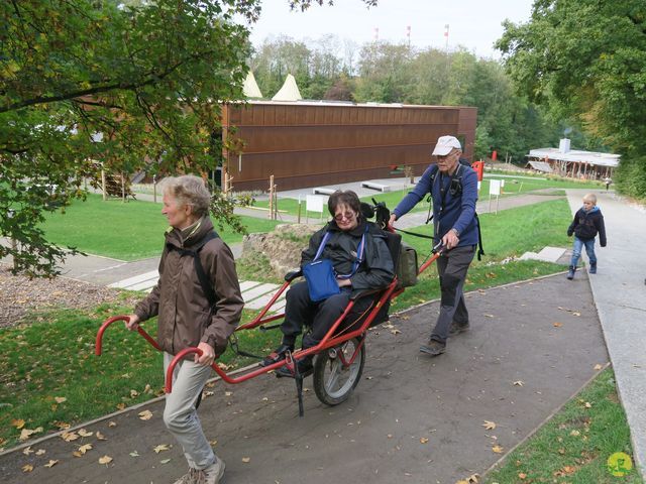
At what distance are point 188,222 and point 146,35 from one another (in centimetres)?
392

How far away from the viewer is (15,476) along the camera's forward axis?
13.4ft

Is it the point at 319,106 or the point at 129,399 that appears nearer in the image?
the point at 129,399

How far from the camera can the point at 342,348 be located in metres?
5.15

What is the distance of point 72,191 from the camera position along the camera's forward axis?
7.92 meters

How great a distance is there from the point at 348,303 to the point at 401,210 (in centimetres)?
194

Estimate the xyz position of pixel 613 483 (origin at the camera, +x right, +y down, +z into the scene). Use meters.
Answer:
(1.92, 1.60, 3.94)

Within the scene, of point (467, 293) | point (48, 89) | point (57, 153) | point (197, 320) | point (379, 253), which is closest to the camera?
point (197, 320)

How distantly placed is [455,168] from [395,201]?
3175 cm

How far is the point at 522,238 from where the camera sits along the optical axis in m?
17.9

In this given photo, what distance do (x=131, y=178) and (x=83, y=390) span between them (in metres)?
3.81

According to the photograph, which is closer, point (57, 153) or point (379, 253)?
point (379, 253)

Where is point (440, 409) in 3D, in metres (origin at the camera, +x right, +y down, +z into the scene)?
(1.03, 1.47, 5.20)

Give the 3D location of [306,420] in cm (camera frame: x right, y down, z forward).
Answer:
(-14, 150, 497)

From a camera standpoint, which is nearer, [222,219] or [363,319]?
[363,319]

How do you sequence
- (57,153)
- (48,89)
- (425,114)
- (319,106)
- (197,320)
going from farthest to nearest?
(425,114) > (319,106) > (57,153) > (48,89) > (197,320)

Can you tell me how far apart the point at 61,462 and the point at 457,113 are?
61.3 metres

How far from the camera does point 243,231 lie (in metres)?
8.67

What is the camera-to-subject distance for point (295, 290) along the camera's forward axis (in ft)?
15.8

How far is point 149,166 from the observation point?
7863 millimetres

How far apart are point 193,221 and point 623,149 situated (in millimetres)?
37768

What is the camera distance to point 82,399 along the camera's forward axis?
529 cm

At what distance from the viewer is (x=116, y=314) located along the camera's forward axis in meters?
10.9
